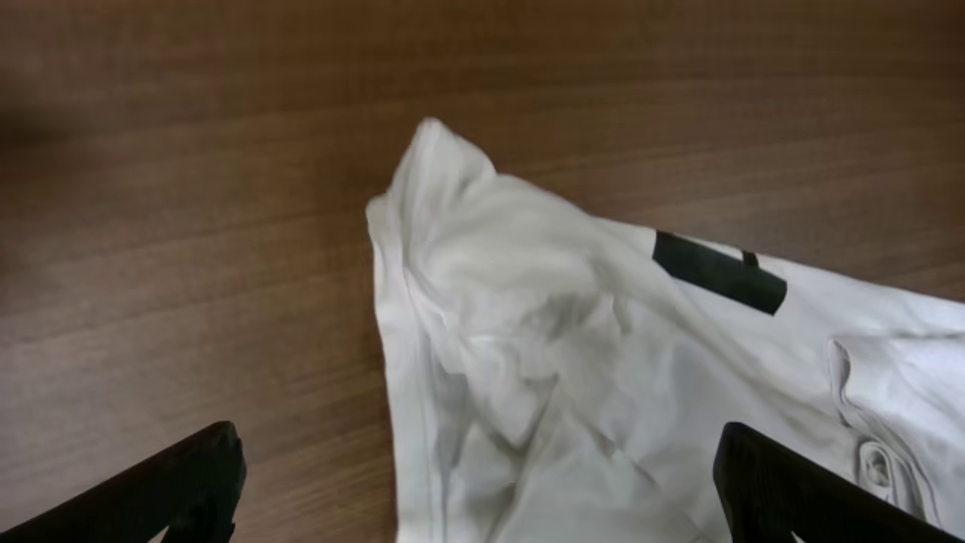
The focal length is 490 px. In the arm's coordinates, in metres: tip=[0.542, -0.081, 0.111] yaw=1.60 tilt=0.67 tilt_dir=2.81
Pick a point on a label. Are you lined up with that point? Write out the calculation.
Label: at (718, 272)
Going straight down, the gripper lands at: (406, 394)
Gap right in the picture ≈ 0.162 m
Gap up in the picture ≈ 0.060 m
Picture right, in the arm's axes = (cos(yaw), sin(yaw)) = (cos(1.60), sin(1.60)) = (-0.029, 1.000)
Picture up, in the arm's axes = (-sin(yaw), cos(yaw)) = (-1.000, -0.029)
Move = gap right × picture right + gap up × picture up = 0.162 × (-0.029, 1.000) + 0.060 × (-1.000, -0.029) = (-0.065, 0.160) m
Target = tip + move = (0.542, -0.081) + (-0.065, 0.160) = (0.477, 0.079) m
Length of the move = √((-0.065)² + 0.160²) = 0.173 m
Lined up (within 0.02 m)? 0.173 ≥ 0.02, so no
